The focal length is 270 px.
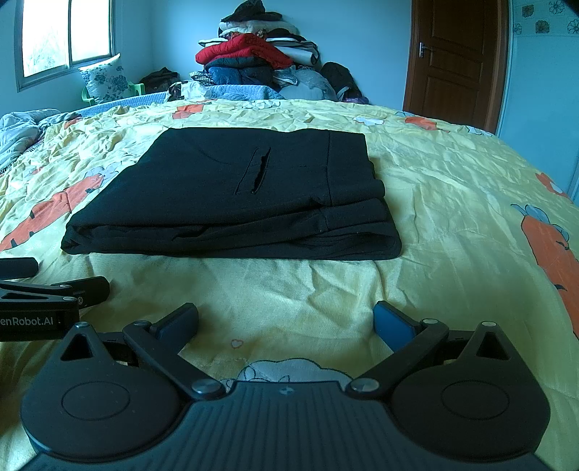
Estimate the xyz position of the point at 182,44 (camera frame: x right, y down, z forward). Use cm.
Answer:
(-110.8, -209.2, 214.0)

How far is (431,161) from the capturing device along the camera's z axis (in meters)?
0.335

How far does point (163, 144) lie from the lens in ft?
0.958

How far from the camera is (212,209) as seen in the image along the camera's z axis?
18.8 cm

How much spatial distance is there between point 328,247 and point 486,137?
0.607 meters

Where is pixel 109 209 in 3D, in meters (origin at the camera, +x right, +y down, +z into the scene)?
(-0.149, -0.027, 0.189)

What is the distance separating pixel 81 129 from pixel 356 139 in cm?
76.0

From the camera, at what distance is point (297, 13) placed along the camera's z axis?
177.5 cm

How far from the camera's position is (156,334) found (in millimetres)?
84

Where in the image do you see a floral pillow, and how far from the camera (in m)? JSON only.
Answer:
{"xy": [105, 77], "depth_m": 1.583}

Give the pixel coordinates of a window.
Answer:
(64, 36)

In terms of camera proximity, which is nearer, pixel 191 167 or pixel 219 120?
pixel 191 167

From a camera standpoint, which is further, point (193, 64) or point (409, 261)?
point (193, 64)

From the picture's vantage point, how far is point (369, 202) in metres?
0.181

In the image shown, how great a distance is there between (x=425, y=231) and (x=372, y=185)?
0.063 meters

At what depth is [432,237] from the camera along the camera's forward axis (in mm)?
199

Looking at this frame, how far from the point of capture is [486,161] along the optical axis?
350 millimetres

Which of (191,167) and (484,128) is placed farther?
(484,128)

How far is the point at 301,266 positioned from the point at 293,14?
8.552 ft
